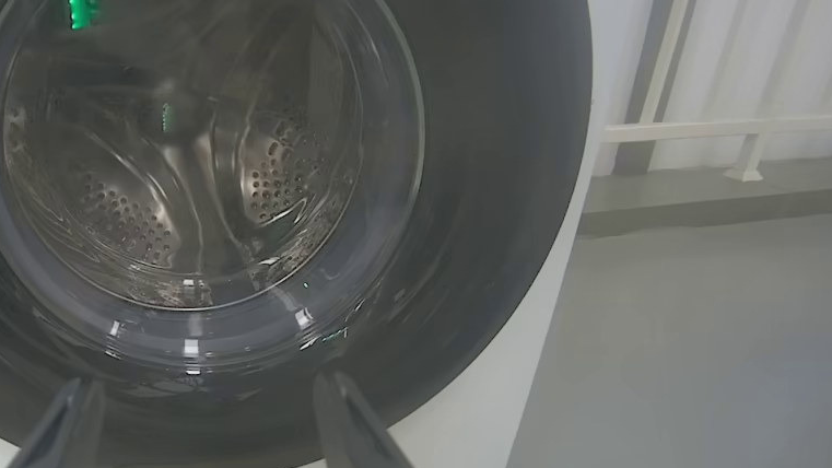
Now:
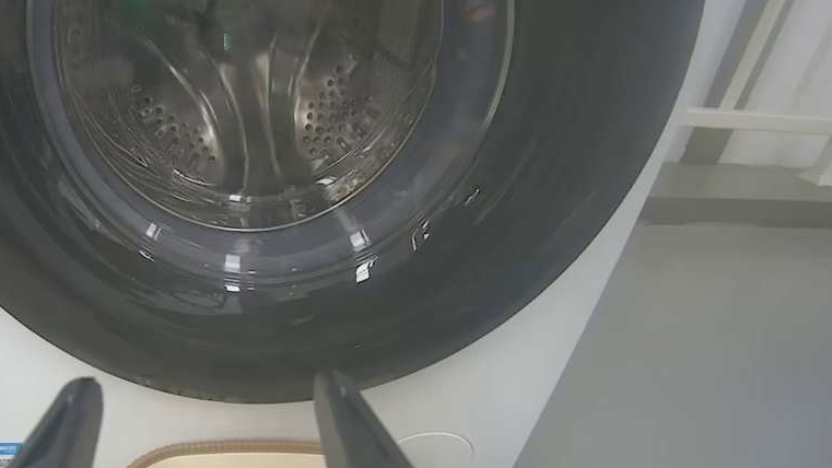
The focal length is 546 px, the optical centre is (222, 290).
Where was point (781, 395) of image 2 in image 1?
[740, 391]
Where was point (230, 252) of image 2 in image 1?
[188, 336]
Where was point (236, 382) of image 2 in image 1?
[211, 460]
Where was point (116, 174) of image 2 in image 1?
[71, 274]
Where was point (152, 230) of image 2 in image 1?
[115, 328]
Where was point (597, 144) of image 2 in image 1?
[514, 203]
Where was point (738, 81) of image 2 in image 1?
[653, 95]
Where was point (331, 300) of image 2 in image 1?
[293, 370]
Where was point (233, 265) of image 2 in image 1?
[193, 349]
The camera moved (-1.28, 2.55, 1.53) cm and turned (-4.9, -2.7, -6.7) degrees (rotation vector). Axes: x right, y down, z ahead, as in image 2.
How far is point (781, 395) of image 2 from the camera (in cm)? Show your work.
In image 1: (740, 391)
Lens distortion: too large to triangulate
Depth ~ 74.7 cm
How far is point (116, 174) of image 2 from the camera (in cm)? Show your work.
In image 1: (71, 274)
Lens distortion: small
With the camera's turn undone = (71, 274) rotated by (4.9, 2.7, 6.7) degrees = (103, 212)
Shift in y = 212 - 174 = 38 px
Pixels from centre = 212 - 290 = -78 px
Depth = (focal length * move down - pixels from centre * move ahead) / shift = (546 * 2.55 - (-78) * 1.53) / 38 = (1392.3 - (-119.34)) / 38 = 1511.64 / 38 = 39.8 cm
